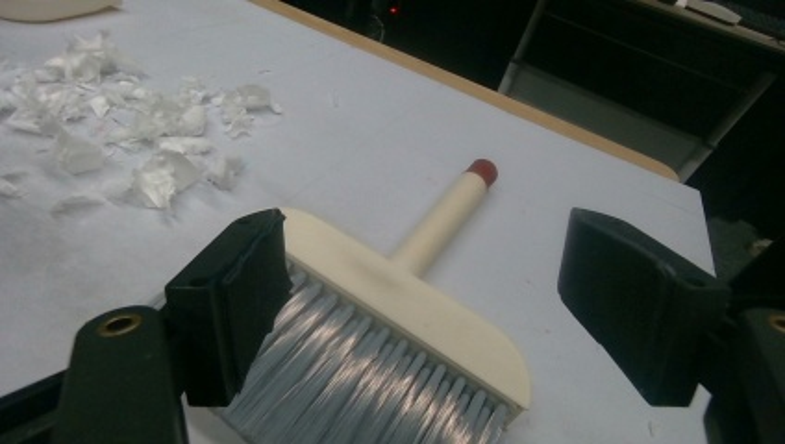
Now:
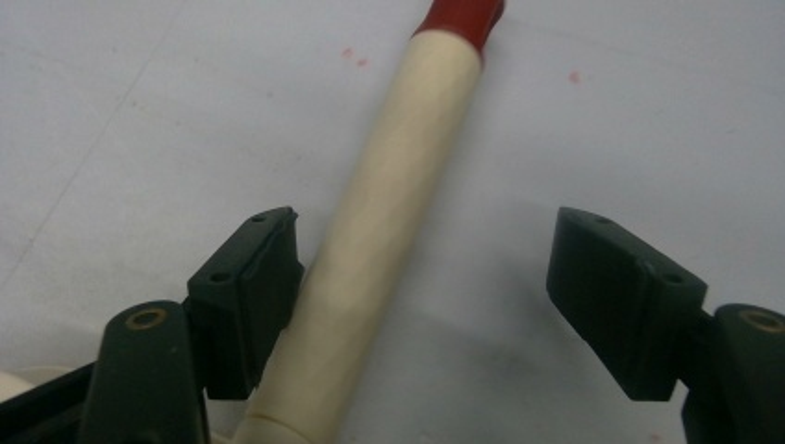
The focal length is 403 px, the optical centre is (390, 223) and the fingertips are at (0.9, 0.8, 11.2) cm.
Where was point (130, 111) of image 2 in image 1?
[336, 171]
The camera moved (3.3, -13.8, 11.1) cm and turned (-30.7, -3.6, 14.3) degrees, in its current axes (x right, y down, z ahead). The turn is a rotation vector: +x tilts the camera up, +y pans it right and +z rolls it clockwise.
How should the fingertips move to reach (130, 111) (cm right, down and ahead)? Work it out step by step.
In image 1: (336, 171)
Lens distortion: small
Corrected for the turn = (336, 171) rotated by (30.7, 3.6, -14.3) degrees = (307, -70)
Parallax in y = -70 - 111 = -181 px
Pixels from centre = -70 - 223 = -293 px
Depth = (focal length · move down - pixels from centre · move ahead) / parallax = (403 · (-13.8) - (-293) · 11.1) / (-181) = (-5561.4 - (-3252.3)) / (-181) = -2309.1 / (-181) = 12.8 cm
Right of the camera = (x - centre x) · depth / focal length = (130 - 390) · 12.8 / 403 = -8.3 cm
Down from the camera = (y - centre y) · depth / focal length = (111 - 223) · 12.8 / 403 = -3.6 cm
Offset = (right, down, depth) - fingertips = (-8.3, -3.6, 12.8) - (0.9, 0.8, 11.2) = (-9.2, -4.4, 1.6) cm
Between the fingers? no
